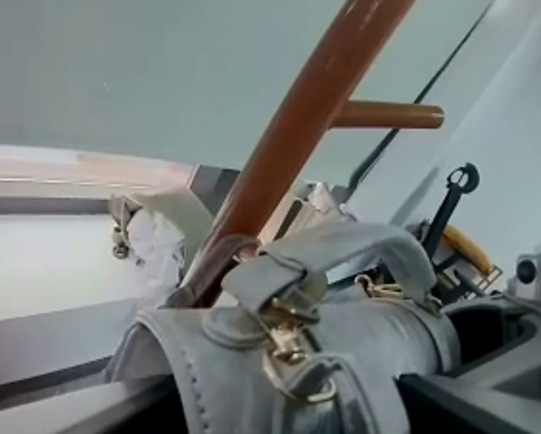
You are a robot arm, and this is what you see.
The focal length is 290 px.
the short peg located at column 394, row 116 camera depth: 7 inches
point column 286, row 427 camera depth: 3 inches
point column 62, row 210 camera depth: 27 inches
